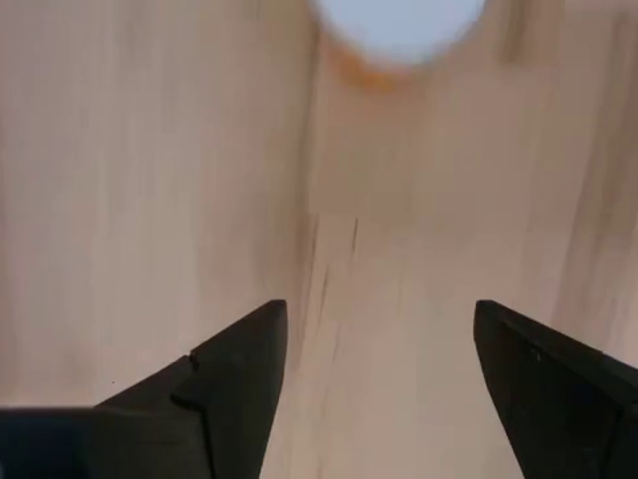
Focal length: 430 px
Which of point (36, 57) or the cap at (398, 24) is the shorter distance from the camera? Reply in plain English.

The cap at (398, 24), by the look of it.

How far away from the viewer does point (136, 52) sit? I need it in centimeters. Reply in plain English.

The depth is 17.4 centimetres.

Say the depth of point (190, 192). I need it in centimeters. Reply in plain English.

Point (190, 192) sits about 18.3 centimetres away.

What's the depth of point (532, 127) in this frame? I need it in centimeters. Reply in plain English.

Maybe 17.0 centimetres.

